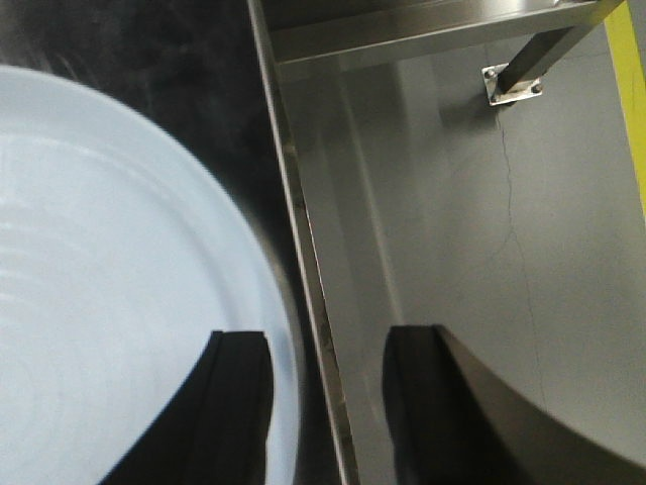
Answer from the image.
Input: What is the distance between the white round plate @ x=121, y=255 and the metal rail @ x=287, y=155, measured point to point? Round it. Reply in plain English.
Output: About 6 cm.
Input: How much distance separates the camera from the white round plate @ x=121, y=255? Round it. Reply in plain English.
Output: The depth is 15 cm.
